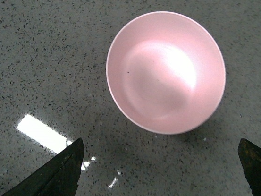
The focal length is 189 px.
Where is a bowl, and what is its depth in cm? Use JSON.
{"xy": [165, 72], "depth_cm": 22.9}
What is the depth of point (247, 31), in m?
0.261
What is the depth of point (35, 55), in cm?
20.1
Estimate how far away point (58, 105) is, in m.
0.200
